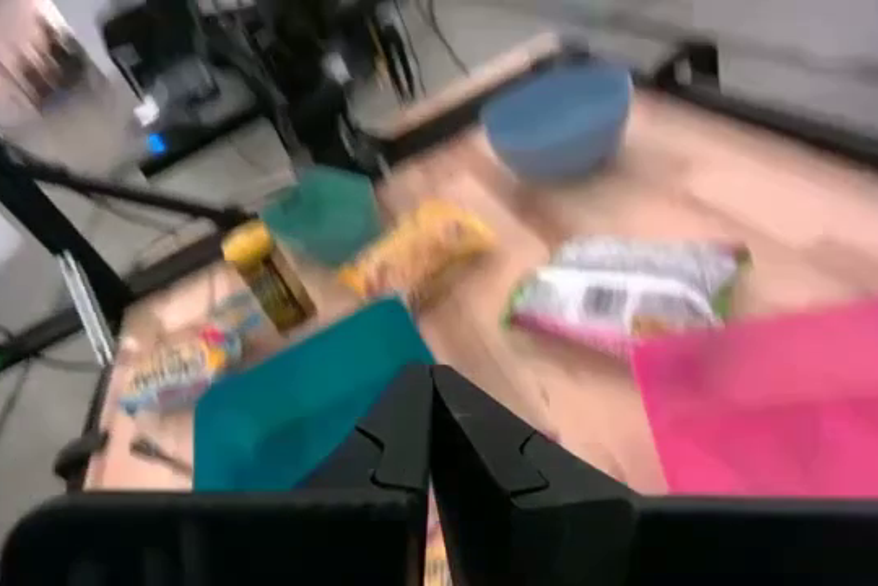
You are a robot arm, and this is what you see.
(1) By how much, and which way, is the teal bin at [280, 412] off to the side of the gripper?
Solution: Left 3.8 inches
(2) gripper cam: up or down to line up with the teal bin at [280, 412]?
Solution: Down
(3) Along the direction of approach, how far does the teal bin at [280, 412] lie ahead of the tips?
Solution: Roughly 11.4 inches
